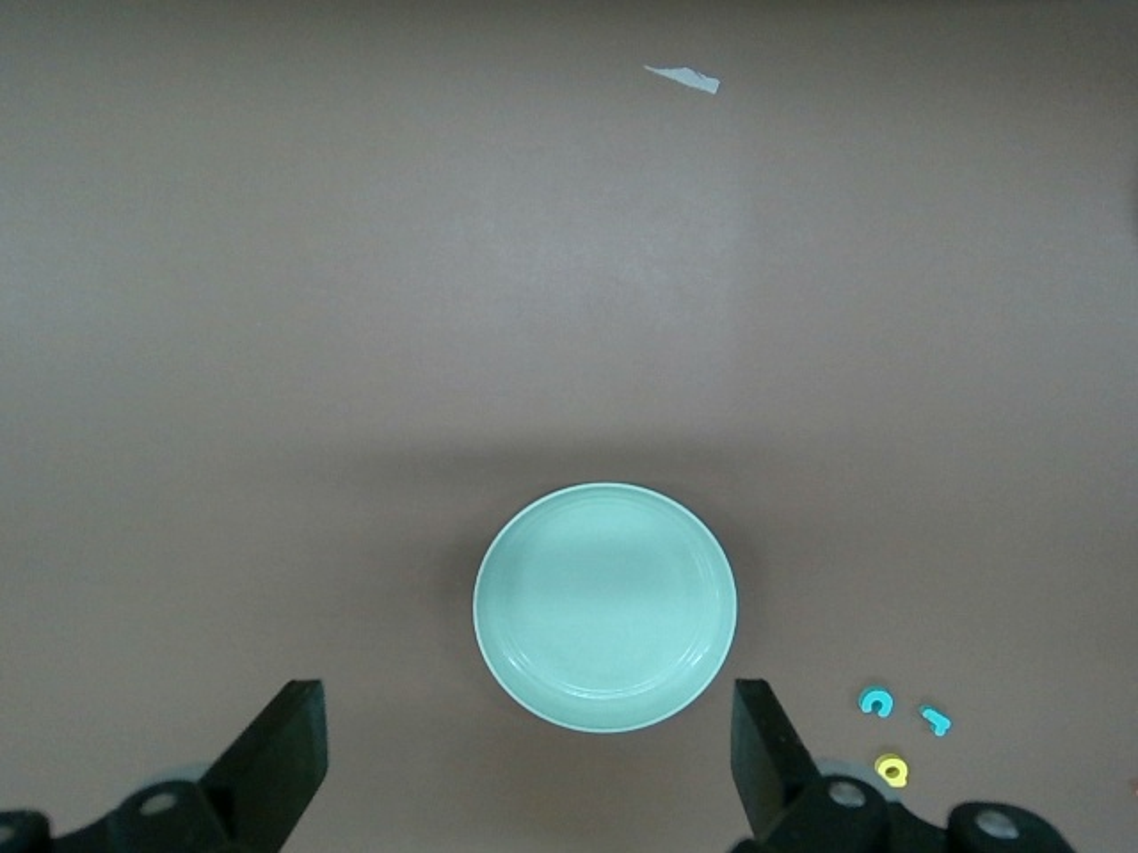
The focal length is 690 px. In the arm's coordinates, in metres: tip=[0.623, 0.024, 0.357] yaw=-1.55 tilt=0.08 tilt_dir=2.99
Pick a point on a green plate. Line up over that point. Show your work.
Green plate: pixel (607, 587)
Spot straight below the gripper: (567, 437)
Gap right in the picture: about 0.029 m
Gap up in the picture: about -0.119 m
Picture right, in the arm's axes = (cos(yaw), sin(yaw)) = (cos(-1.55), sin(-1.55)) = (0.021, -1.000)
Picture up, in the arm's axes = (-sin(yaw), cos(yaw)) = (1.000, 0.021)
Move = gap right * picture right + gap up * picture up = 0.029 * (0.021, -1.000) + (-0.119) * (1.000, 0.021) = (-0.118, -0.031) m
New position = tip + move = (0.623, 0.024) + (-0.118, -0.031) = (0.505, -0.007) m
Distance to move = sqrt((-0.118)^2 + (-0.031)^2) = 0.122 m
Lined up before the move (within 0.02 m)? 0.122 >= 0.02, so no
